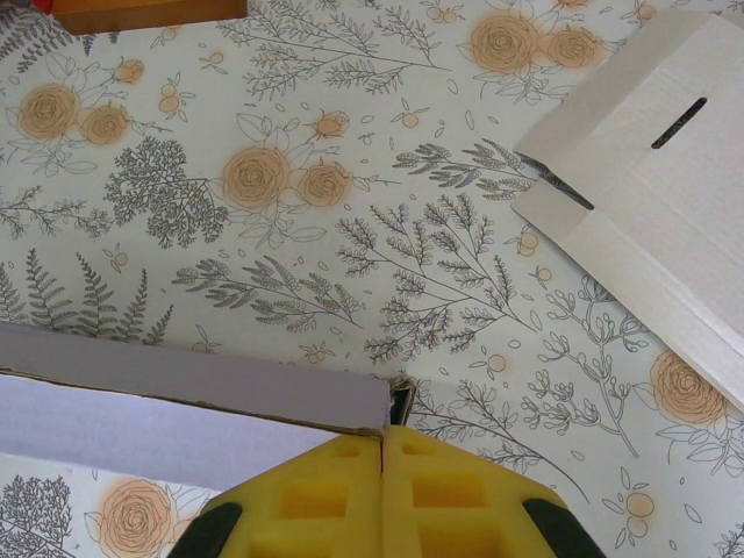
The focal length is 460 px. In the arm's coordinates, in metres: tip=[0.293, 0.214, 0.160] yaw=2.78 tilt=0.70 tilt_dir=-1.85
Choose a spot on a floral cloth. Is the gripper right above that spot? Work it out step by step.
Floral cloth: at (283, 183)
Spot straight below the gripper: (400, 420)
Offset right in the picture ~ -0.064 m
Offset up in the picture ~ 0.135 m
Picture right, in the arm's axes = (cos(yaw), sin(yaw)) = (cos(2.78), sin(2.78)) = (-0.935, 0.354)
Picture up, in the arm's axes = (-sin(yaw), cos(yaw)) = (-0.354, -0.935)
Move = offset right * picture right + offset up * picture up = -0.064 * (-0.935, 0.354) + 0.135 * (-0.354, -0.935) = (0.012, -0.149) m
Goal = tip + move = (0.293, 0.214) + (0.012, -0.149) = (0.305, 0.065) m
Length of the move = sqrt(0.012**2 + (-0.149)**2) = 0.149 m
Lined up (within 0.02 m)? 0.149 >= 0.02, so no
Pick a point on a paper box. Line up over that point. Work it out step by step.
Paper box: at (659, 238)
Spot straight below the gripper: (400, 420)
Offset right in the picture ~ 0.135 m
Offset up in the picture ~ 0.085 m
Picture right, in the arm's axes = (cos(yaw), sin(yaw)) = (cos(2.78), sin(2.78)) = (-0.935, 0.354)
Picture up, in the arm's axes = (-sin(yaw), cos(yaw)) = (-0.354, -0.935)
Move = offset right * picture right + offset up * picture up = 0.135 * (-0.935, 0.354) + 0.085 * (-0.354, -0.935) = (-0.156, -0.032) m
Goal = tip + move = (0.293, 0.214) + (-0.156, -0.032) = (0.137, 0.182) m
Length of the move = sqrt((-0.156)**2 + (-0.032)**2) = 0.159 m
Lined up already (within 0.02 m)? 0.159 >= 0.02, so no
